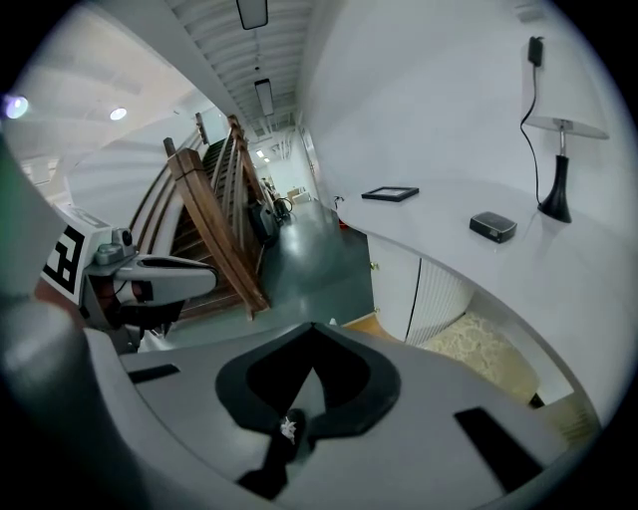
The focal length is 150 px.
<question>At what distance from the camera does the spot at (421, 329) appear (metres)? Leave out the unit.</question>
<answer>0.42</answer>
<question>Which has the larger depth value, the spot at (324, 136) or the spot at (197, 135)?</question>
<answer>spot at (197, 135)</answer>
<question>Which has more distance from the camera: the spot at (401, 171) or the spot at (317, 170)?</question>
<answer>spot at (317, 170)</answer>
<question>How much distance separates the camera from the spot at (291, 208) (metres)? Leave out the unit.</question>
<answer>4.17</answer>
